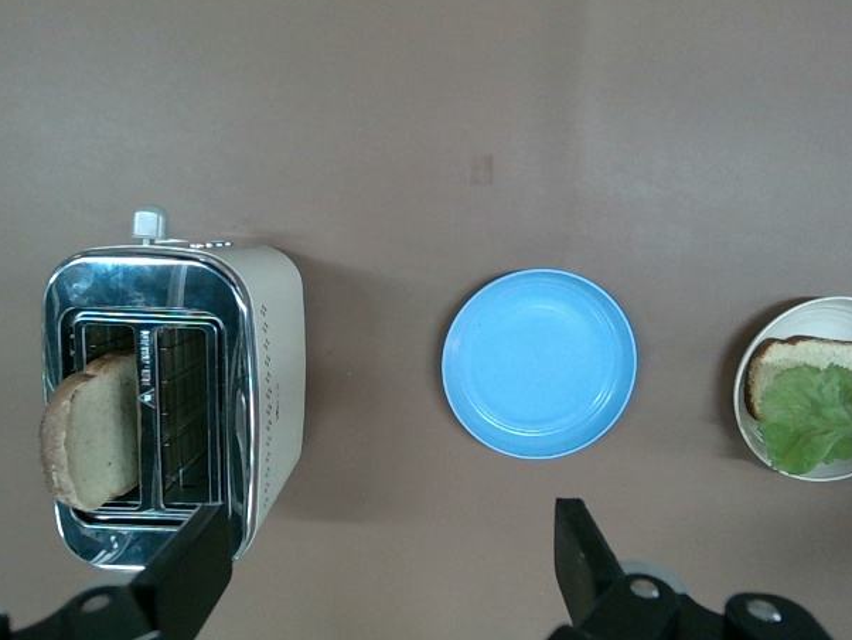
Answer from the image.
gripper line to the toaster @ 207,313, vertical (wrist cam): Up: 3.7cm.
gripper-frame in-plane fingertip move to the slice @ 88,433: Left: 22.5cm, down: 4.4cm.
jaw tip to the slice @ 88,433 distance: 30.8cm.
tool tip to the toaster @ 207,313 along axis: 22.5cm.
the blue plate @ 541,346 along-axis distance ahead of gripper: 40.7cm.
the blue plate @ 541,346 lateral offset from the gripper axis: Right: 12.5cm.
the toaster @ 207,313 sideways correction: Left: 14.7cm.
